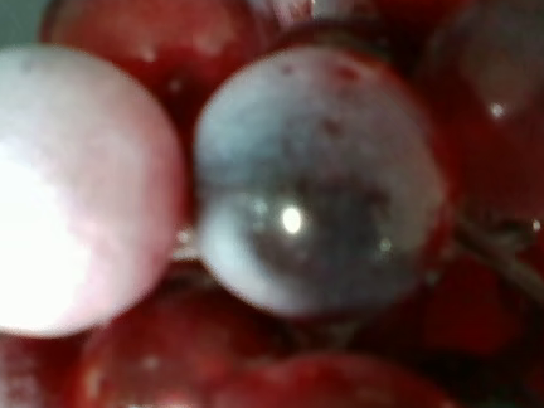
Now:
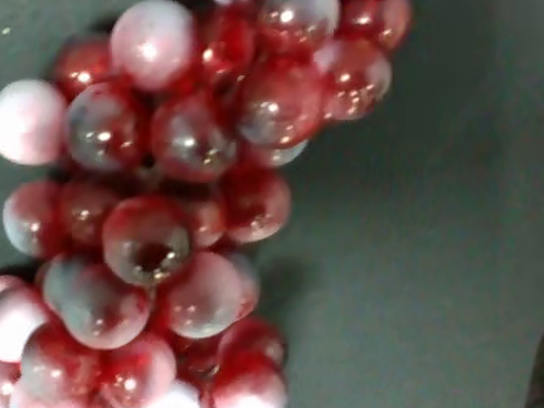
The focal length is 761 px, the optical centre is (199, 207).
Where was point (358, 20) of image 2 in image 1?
out of view
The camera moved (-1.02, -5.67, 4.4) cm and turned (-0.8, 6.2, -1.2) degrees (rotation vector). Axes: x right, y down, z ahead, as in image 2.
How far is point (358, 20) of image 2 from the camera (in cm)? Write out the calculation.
Match in image 1: out of view, so can't triangulate
Depth by eye ≈ 16.6 cm
